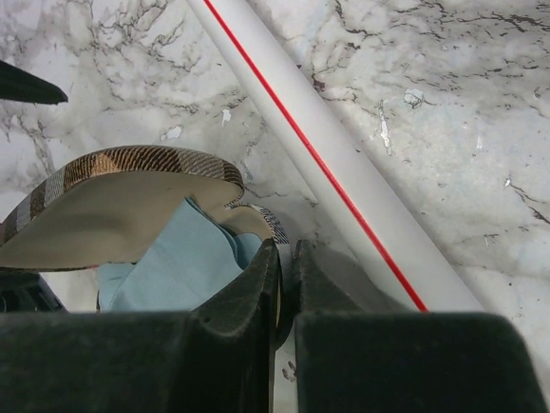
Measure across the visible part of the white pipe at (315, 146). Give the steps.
Physical size ≈ 2.3 cm
Edges: (294, 163), (342, 126)
Size in pixels = √((342 - 294)² + (163 - 126)²) = 61 px
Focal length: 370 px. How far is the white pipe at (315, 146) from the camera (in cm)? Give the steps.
Distance = focal length × physical size / size in pixels = 370 × 2.3 / 61 = 14.0 cm
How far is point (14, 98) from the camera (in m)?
0.156
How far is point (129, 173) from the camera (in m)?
0.108
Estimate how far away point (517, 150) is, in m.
0.128
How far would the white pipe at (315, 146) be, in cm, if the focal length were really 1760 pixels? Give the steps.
Distance = focal length × physical size / size in pixels = 1760 × 2.3 / 61 = 66.4 cm
